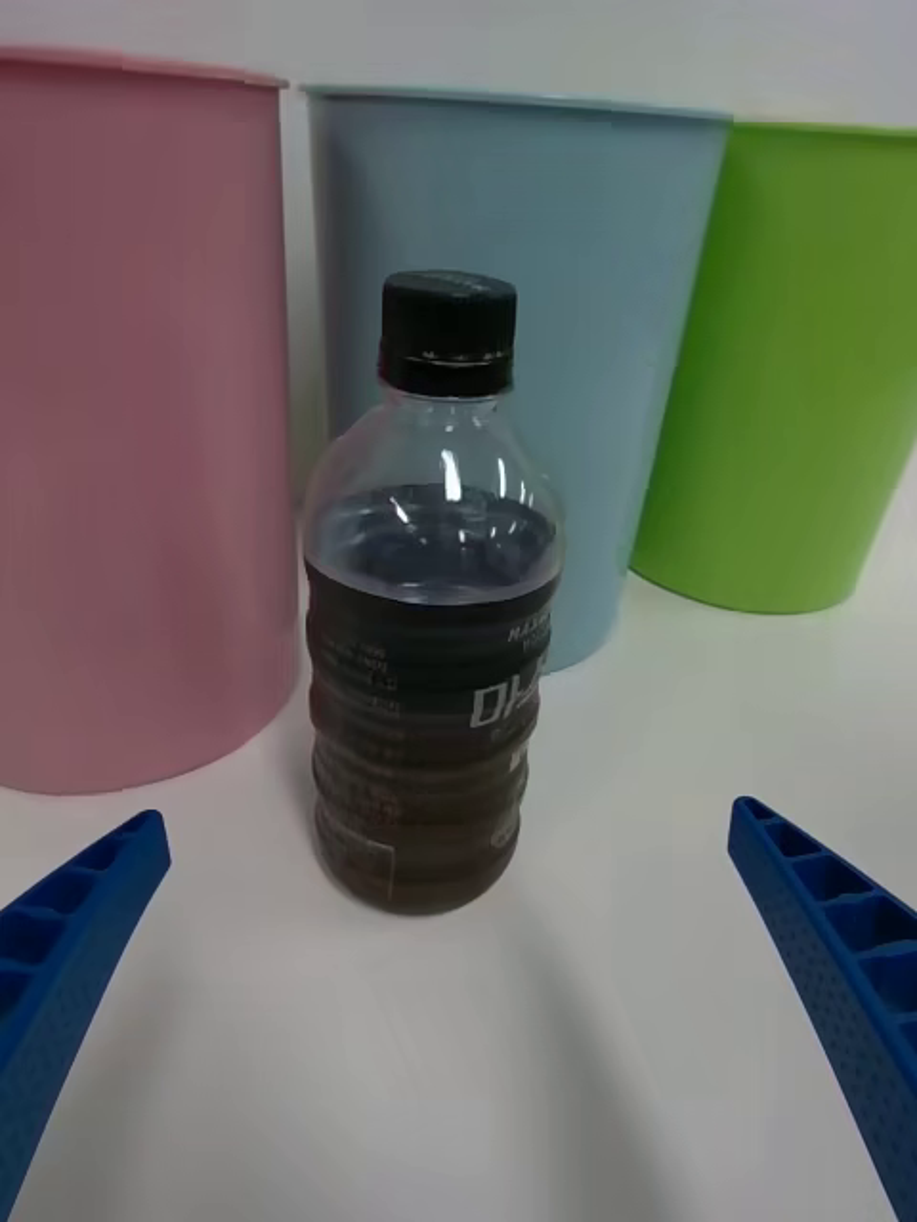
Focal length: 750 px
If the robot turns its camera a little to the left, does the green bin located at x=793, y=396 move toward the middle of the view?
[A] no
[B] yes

A

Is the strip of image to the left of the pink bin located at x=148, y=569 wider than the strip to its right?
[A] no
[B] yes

A

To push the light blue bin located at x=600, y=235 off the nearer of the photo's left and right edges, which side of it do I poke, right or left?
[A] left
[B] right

A

